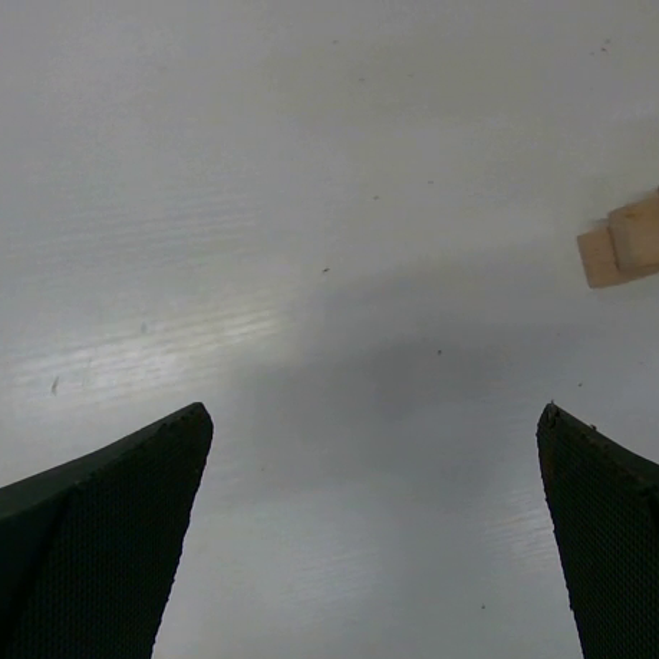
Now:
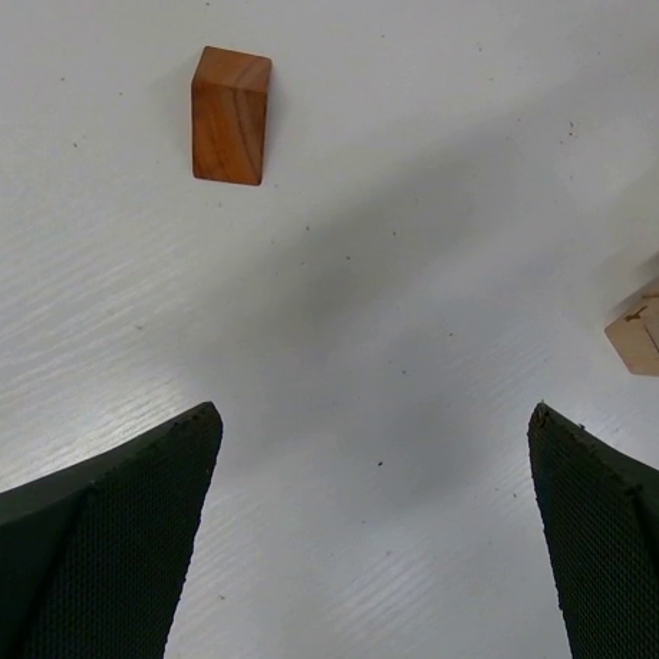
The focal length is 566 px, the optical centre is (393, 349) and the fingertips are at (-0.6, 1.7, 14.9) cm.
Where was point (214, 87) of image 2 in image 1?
out of view
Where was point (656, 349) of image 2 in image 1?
[614, 251]
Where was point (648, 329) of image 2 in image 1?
[610, 229]
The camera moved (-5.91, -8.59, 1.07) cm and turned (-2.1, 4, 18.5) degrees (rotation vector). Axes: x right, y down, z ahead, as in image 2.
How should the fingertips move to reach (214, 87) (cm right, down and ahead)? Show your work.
Match in image 1: out of view, so can't triangulate
Depth by eye ~ 22.3 cm
Right of the camera ~ -7.1 cm
Down from the camera ~ -10.5 cm
Offset = (right, down, depth) - fingertips = (-7.1, -10.5, 22.3) - (-0.6, 1.7, 14.9) = (-6.5, -12.2, 7.4) cm
Is that point where the fingertips would close? no
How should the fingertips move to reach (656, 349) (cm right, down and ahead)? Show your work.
Match in image 1: (614, 251)
Lens distortion: small
Without the rotation = (614, 251) rotated by (2.1, -4, -18.5) degrees = (527, 174)
Disparity in y = 174 - 349 = -175 px
Pixels from centre = 174 - 349 = -175 px
Depth = (focal length * move down - pixels from centre * move ahead) / disparity = (566 * (-8.59) - (-175) * 1.07) / (-175) = (-4861.94 - (-187.25)) / (-175) = -4674.69 / (-175) = 26.7 cm
Right of the camera = (x - centre x) * depth / focal length = (656 - 393) * 26.7 / 566 = 12.4 cm
Down from the camera = (y - centre y) * depth / focal length = (349 - 349) * 26.7 / 566 = 0.0 cm
Offset = (right, down, depth) - fingertips = (12.4, 0.0, 26.7) - (-0.6, 1.7, 14.9) = (13.0, -1.7, 11.8) cm
Is that point where the fingertips would close? no
